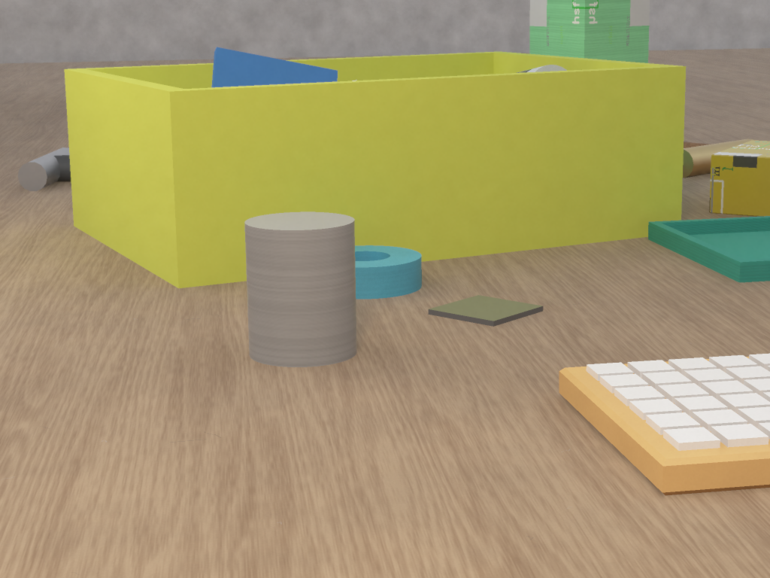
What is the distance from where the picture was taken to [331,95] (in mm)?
900

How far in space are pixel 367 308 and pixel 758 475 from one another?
33.6 cm

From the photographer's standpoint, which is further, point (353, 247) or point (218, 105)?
point (218, 105)

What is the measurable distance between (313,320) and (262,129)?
226 mm

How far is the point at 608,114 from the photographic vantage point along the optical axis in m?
0.994

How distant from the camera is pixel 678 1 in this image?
11.334 feet

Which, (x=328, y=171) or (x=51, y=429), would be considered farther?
(x=328, y=171)

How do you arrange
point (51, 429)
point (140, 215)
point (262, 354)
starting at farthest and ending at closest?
1. point (140, 215)
2. point (262, 354)
3. point (51, 429)

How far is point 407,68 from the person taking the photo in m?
1.193

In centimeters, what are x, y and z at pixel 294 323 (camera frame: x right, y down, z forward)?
(-4.4, 1.7, 69.3)

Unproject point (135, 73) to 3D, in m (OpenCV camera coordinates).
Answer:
(-0.190, -0.164, 1.093)

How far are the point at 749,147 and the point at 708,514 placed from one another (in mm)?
708

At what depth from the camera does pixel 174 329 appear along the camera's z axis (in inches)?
30.60

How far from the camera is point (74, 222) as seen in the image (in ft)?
3.622

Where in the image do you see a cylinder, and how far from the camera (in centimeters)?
(301, 288), 68.9 centimeters

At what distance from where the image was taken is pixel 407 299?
84.2 centimetres

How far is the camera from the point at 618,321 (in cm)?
78.0

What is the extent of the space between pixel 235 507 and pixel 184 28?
293.8 centimetres
